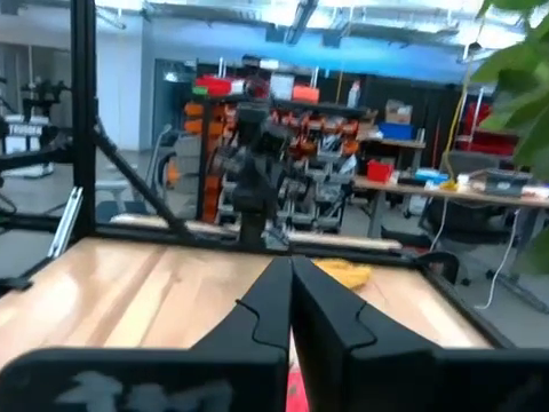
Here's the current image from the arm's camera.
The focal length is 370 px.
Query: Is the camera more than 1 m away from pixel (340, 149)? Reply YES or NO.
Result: YES
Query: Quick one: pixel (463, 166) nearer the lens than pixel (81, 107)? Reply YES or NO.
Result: NO
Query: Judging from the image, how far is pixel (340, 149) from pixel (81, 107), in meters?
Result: 1.78 m
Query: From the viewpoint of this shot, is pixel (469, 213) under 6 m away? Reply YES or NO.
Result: YES
